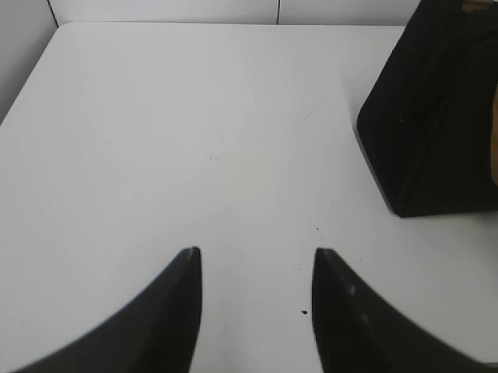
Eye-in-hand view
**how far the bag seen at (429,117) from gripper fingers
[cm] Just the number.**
28.1

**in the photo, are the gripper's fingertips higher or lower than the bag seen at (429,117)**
lower

